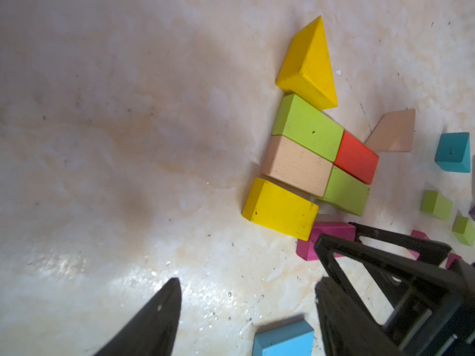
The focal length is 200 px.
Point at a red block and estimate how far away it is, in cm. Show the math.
Location: (357, 160)
Opposite edges: (348, 173), (365, 145)
Size in pixels = sqrt((365 - 348)^2 + (173 - 145)^2) = 33 px
Physical size: about 3.1 cm
Depth = focal length * physical size / size in pixels = 200 * 3.1 / 33 = 18.8 cm
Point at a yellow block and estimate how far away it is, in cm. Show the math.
Location: (274, 208)
Opposite edges: (273, 229), (288, 191)
Size in pixels = sqrt((288 - 273)^2 + (229 - 191)^2) = 41 px
Physical size: about 2.9 cm
Depth = focal length * physical size / size in pixels = 200 * 2.9 / 41 = 14.1 cm
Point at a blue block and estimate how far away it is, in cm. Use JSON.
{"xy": [288, 340], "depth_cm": 17.2}
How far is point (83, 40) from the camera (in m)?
0.101
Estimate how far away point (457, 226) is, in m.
0.349
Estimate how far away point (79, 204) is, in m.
0.107
